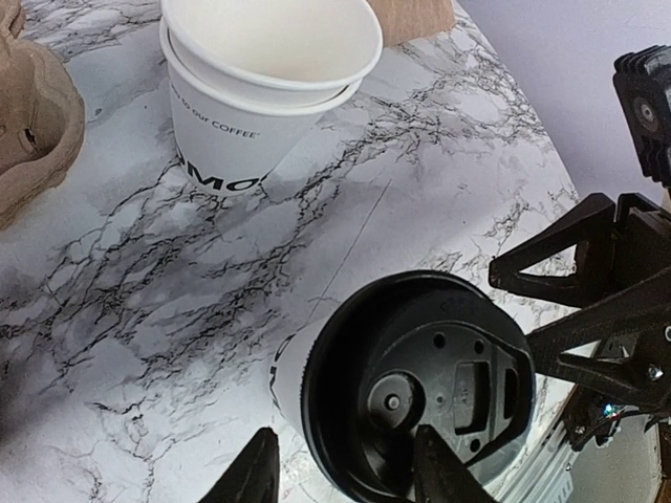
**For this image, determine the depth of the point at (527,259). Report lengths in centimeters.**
16.0 cm

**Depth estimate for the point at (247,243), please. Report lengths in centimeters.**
21.3 cm

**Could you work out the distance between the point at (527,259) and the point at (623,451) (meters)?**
0.525 m

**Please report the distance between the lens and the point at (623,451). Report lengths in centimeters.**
38.6 cm

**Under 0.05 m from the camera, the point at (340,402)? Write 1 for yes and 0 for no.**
0

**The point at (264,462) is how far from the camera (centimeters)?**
7.8 cm

